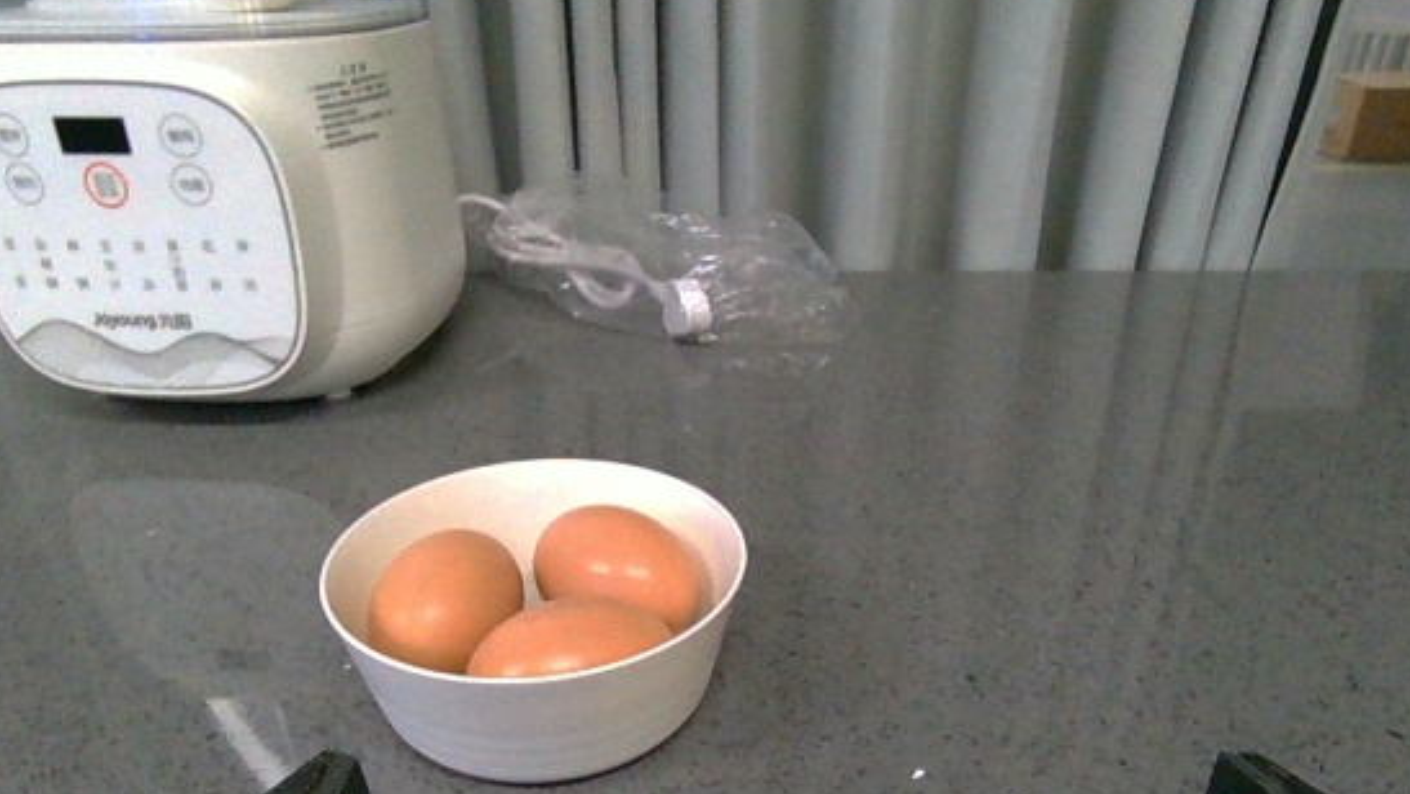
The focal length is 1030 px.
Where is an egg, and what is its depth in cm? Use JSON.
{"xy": [619, 552], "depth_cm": 29.6}
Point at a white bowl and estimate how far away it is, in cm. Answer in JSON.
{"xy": [540, 730], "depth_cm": 24.8}
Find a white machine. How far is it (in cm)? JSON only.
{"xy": [197, 153], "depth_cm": 40.0}
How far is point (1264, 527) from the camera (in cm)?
38.6
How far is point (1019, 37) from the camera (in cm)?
63.2
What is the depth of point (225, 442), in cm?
46.3
